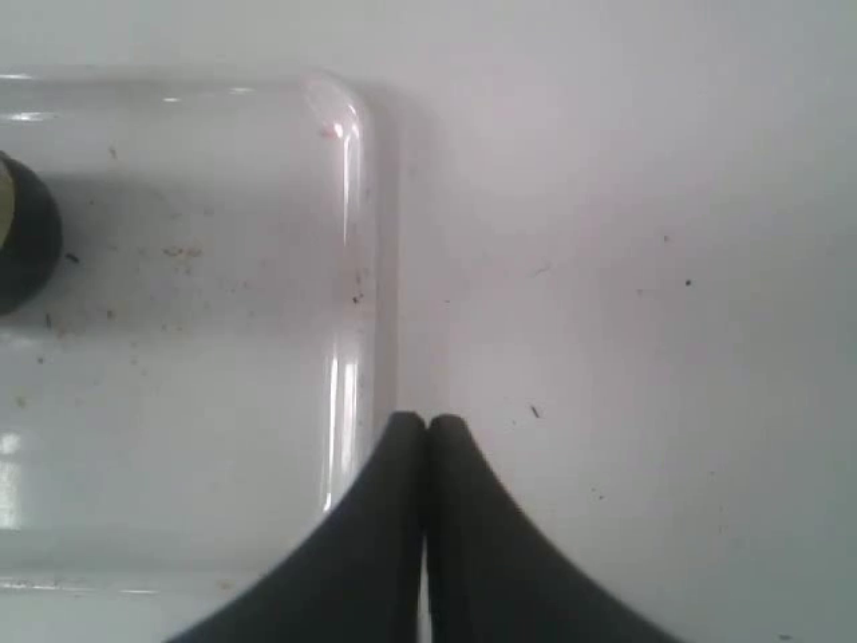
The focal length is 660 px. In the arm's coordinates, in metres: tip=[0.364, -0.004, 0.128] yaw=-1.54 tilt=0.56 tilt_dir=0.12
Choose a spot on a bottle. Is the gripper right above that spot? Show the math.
Bottle: pixel (31, 228)
Spot straight below the gripper: (436, 450)
Offset right in the picture ≈ -0.142 m
Offset up in the picture ≈ 0.075 m
Picture right, in the arm's axes = (cos(yaw), sin(yaw)) = (cos(-1.54), sin(-1.54)) = (0.031, -1.000)
Picture up, in the arm's axes = (-sin(yaw), cos(yaw)) = (1.000, 0.031)
Move = offset right × picture right + offset up × picture up = -0.142 × (0.031, -1.000) + 0.075 × (1.000, 0.031) = (0.071, 0.144) m
New position = tip + move = (0.364, -0.004) + (0.071, 0.144) = (0.435, 0.140) m
Distance to move = √(0.071² + 0.144²) = 0.161 m
Lined up (within 0.02 m)? 0.161 ≥ 0.02, so no
